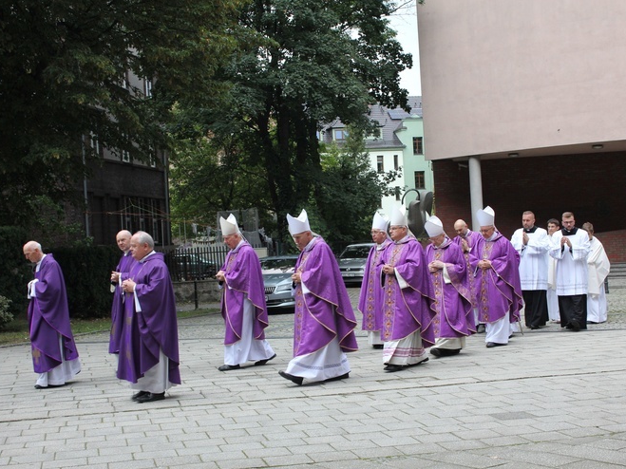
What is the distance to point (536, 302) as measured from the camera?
15262 millimetres

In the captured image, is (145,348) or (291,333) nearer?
(145,348)

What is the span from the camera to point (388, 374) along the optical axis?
10.4 meters

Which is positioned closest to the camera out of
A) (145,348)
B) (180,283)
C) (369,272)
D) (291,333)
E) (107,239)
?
(145,348)

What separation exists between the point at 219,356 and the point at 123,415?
4.85 m

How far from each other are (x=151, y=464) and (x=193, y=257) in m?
21.2

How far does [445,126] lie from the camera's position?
1221 inches

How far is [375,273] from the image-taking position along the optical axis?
12.1 m

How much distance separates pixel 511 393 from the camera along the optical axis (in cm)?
858

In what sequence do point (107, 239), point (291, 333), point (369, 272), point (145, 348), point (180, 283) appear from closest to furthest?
point (145, 348) < point (369, 272) < point (291, 333) < point (180, 283) < point (107, 239)

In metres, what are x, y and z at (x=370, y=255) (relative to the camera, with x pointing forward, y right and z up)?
(13.59, 0.91, -0.34)

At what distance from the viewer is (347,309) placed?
10134 millimetres

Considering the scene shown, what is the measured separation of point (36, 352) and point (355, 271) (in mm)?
21314

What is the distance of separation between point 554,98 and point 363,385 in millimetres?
21133

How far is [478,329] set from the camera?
15.4m

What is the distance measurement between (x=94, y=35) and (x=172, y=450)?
14919 millimetres

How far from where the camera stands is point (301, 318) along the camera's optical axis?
10073 millimetres

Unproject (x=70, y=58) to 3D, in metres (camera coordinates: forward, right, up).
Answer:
(18.23, -5.07, 3.69)

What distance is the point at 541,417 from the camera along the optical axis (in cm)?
736

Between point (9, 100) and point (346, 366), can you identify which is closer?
point (346, 366)

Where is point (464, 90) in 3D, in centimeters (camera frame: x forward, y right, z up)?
(3019, 528, 503)

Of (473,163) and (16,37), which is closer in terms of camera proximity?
(16,37)

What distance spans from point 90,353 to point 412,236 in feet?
20.5
